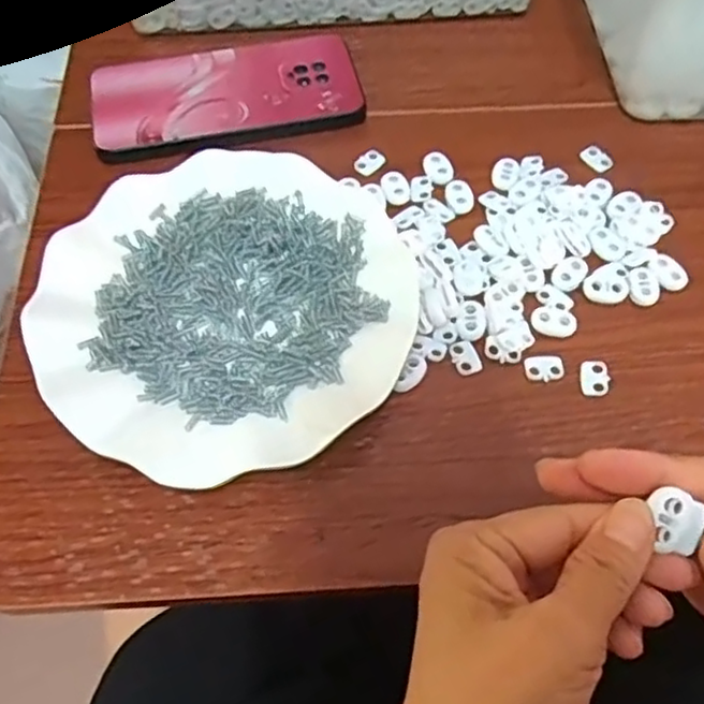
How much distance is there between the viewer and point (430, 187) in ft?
1.365

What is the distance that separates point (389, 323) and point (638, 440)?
0.426ft

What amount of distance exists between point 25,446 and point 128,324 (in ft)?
0.245

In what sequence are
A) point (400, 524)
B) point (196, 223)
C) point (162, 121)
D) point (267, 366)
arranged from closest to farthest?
point (400, 524), point (267, 366), point (196, 223), point (162, 121)

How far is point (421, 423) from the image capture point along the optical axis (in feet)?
1.137

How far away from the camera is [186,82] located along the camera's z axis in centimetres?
45.3

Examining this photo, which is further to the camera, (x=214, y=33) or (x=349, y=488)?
(x=214, y=33)

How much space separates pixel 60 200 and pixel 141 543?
21.0cm

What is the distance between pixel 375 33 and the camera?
49.0 centimetres

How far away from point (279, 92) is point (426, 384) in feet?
0.702

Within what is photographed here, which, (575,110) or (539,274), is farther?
(575,110)

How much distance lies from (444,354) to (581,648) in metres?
0.178

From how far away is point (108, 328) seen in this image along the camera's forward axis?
1.171ft

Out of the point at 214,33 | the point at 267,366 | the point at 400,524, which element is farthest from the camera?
the point at 214,33

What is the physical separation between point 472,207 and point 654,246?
10.0 centimetres

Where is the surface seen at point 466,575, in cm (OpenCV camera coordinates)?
(3.7, 7.1, 23.0)

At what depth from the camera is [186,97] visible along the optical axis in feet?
1.462

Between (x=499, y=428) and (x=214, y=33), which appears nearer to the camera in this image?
(x=499, y=428)

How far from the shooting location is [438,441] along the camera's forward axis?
1.121 ft

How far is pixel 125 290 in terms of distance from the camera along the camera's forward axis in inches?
14.55

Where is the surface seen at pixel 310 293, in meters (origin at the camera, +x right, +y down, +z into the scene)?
(-0.021, -0.030, 0.370)

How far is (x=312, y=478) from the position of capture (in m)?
0.331

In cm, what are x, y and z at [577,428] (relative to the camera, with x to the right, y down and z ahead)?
(10.7, 3.6, 34.1)
